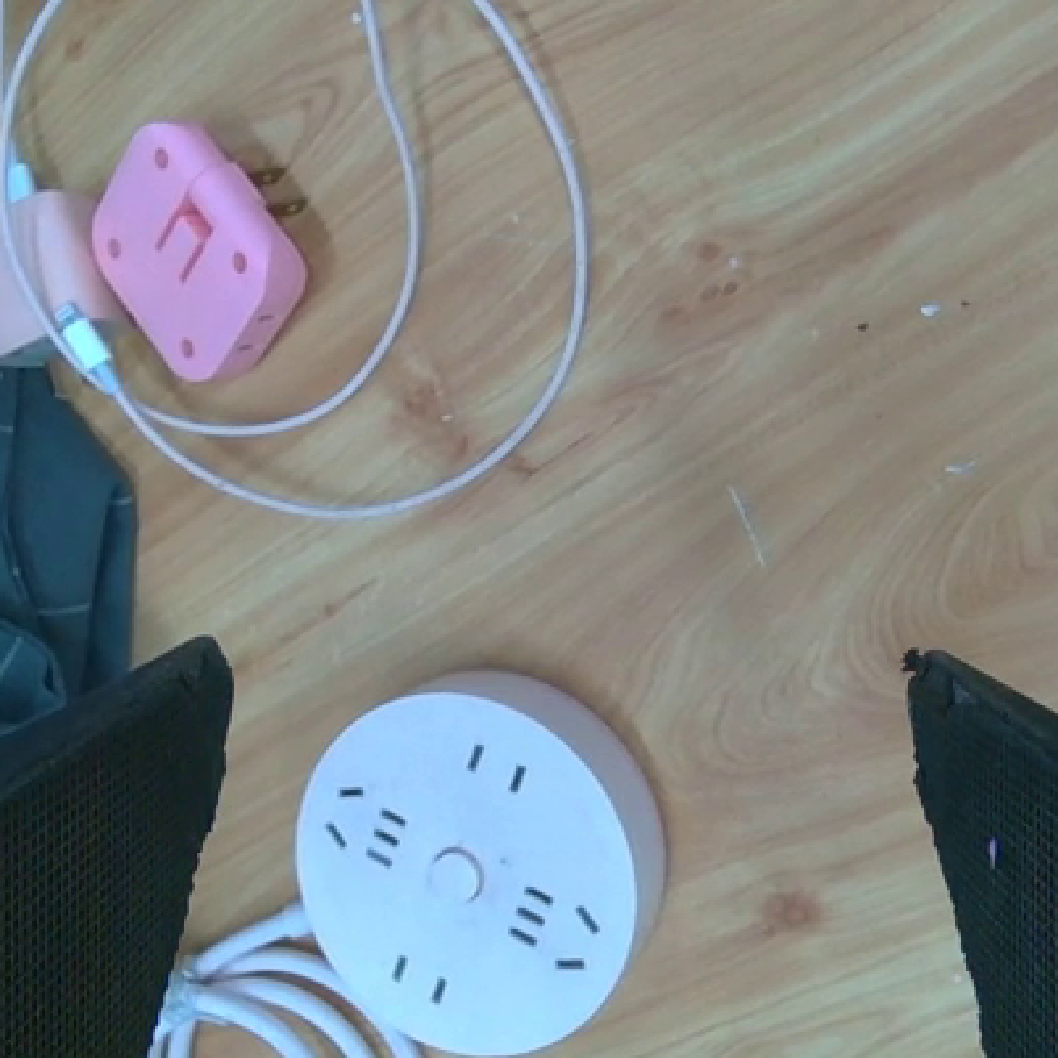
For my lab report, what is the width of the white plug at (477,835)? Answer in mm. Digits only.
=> 104
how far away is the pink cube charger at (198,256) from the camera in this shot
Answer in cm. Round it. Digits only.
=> 32
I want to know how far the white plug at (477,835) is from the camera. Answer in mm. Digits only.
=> 302
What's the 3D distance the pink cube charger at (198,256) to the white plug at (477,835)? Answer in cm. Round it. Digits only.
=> 18
